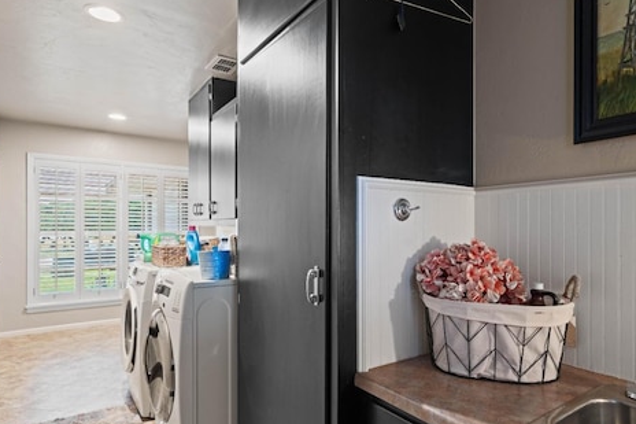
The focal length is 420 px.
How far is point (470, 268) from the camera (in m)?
1.185
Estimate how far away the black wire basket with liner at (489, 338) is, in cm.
110.4
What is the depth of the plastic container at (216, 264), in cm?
191.9
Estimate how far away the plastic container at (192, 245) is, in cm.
269.9
